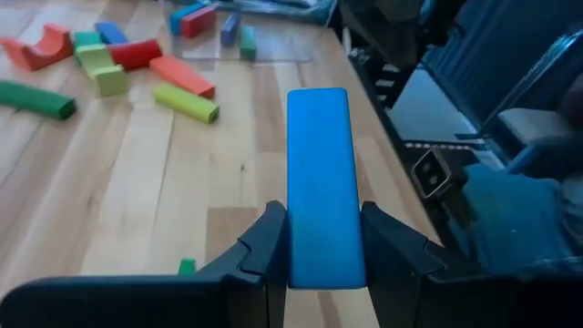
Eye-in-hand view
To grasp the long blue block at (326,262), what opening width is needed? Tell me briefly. 0.023 metres wide.
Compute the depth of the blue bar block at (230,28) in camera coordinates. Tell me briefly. About 0.457 metres from the camera.
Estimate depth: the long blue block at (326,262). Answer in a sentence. It's 0.091 metres away.
